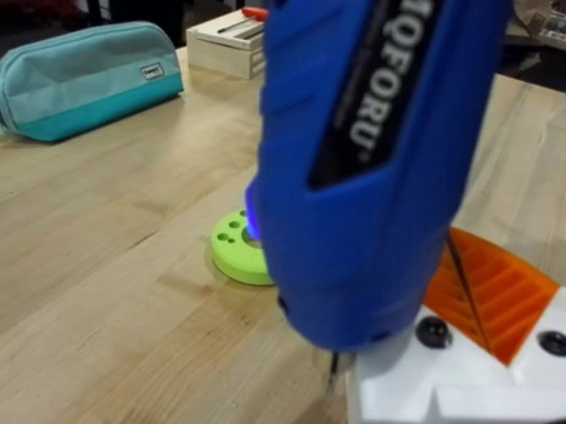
Q1. i need the depth for the teal pouch seen at (83, 74)
I need it in inches. Tell me briefly.
A1. About 22 inches.

Q2. The spot at (8, 197) or the green round disc seen at (236, 248): which one is nearer the camera? Tell me briefly.
A2. Closer: the green round disc seen at (236, 248)

Q3. The spot at (330, 52) is how far from the camera? I need it in inches. Tell me briefly.
A3. Somewhere near 3 inches.

Q4. Could you figure out which of the spot at (454, 135) and the spot at (243, 74) is farther away? Tell me briefly.
A4. The spot at (243, 74) sits farther back.

Q5. Let me know the depth of the spot at (451, 101). I need it in inches. Tell me briefly.
A5. Its depth is about 3 inches.

